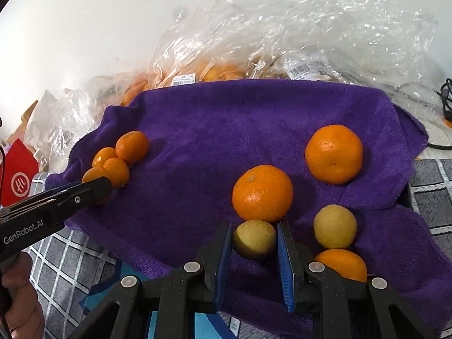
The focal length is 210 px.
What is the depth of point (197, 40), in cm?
28.0
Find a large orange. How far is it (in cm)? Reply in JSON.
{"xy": [263, 193], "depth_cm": 12.0}
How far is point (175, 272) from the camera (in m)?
0.07
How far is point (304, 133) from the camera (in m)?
0.19
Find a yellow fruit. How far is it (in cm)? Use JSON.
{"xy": [254, 238], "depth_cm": 10.6}
